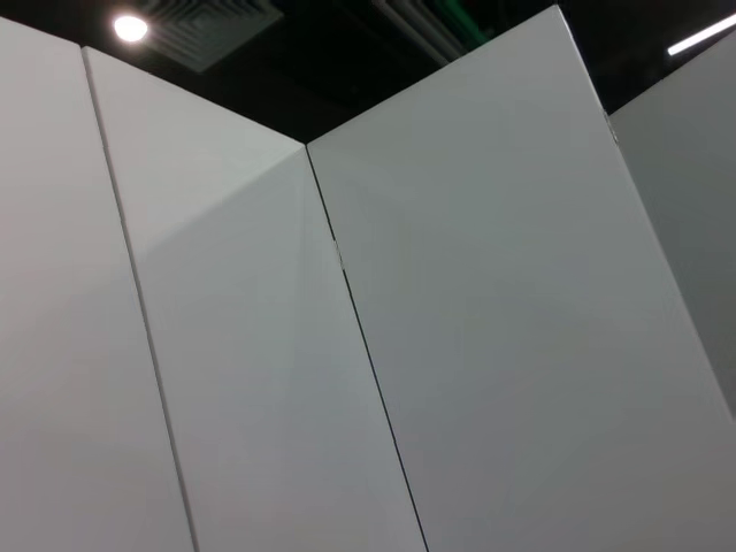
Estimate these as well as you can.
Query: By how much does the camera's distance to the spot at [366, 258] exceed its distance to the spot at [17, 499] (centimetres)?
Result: Around 45.9 centimetres
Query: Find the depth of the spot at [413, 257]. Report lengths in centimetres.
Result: Around 89.0 centimetres
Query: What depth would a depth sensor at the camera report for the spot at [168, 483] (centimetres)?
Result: Around 56.3 centimetres
